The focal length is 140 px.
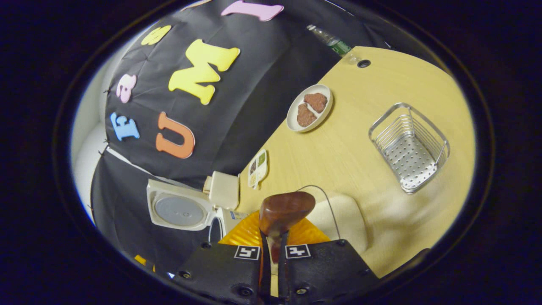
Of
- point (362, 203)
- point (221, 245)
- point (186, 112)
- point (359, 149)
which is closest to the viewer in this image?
point (221, 245)

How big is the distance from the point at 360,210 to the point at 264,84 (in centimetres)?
63.6

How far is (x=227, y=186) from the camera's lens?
664mm

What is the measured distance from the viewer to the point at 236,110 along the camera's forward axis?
629 millimetres

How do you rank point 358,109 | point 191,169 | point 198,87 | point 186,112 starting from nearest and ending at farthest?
1. point 358,109
2. point 198,87
3. point 186,112
4. point 191,169

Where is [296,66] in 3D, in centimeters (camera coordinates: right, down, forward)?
(10.5, -46.1, 48.9)

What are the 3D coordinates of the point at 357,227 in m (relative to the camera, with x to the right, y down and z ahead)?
(0.144, 0.139, 0.166)

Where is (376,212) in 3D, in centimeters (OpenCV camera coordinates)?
(17.6, 10.9, 16.2)

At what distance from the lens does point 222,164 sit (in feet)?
2.762

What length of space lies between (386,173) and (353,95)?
0.256m

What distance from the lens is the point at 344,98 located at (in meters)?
0.323

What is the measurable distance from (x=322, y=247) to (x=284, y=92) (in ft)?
2.156

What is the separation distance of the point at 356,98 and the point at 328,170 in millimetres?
237

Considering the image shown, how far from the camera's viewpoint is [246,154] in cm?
81.1

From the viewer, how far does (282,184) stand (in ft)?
1.423

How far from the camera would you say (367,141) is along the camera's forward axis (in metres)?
0.232

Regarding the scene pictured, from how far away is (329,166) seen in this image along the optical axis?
11.84 inches

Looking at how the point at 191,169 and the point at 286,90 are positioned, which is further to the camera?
the point at 191,169

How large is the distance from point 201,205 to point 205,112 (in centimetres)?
52.4

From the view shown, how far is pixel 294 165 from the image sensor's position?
420mm

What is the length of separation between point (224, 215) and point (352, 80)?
575 mm

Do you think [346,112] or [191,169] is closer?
[346,112]

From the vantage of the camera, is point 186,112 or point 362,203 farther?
point 186,112
